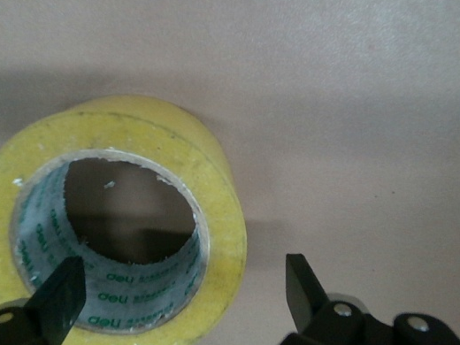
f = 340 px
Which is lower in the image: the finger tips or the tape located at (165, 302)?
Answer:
The tape located at (165, 302).
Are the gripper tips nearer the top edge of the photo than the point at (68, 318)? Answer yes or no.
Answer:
Yes.
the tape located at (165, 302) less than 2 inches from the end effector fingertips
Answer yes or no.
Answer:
Yes.
